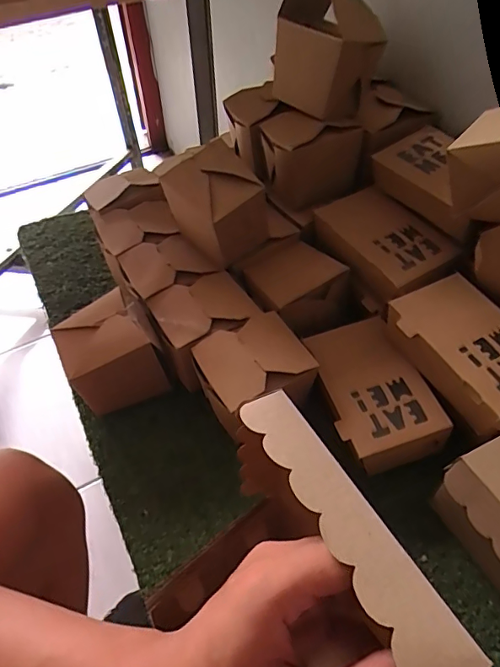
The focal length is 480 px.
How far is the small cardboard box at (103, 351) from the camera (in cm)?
48.6
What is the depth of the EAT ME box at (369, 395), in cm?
47.5
